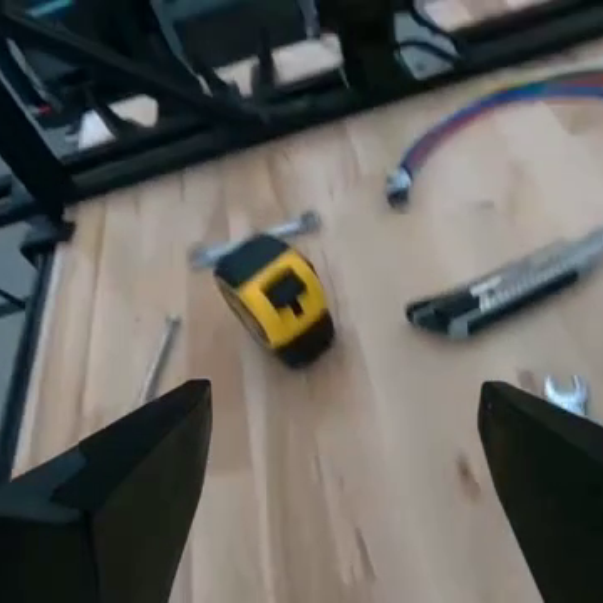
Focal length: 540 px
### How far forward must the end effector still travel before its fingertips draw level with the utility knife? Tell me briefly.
Still 10 inches.

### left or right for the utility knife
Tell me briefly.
I'd say right.

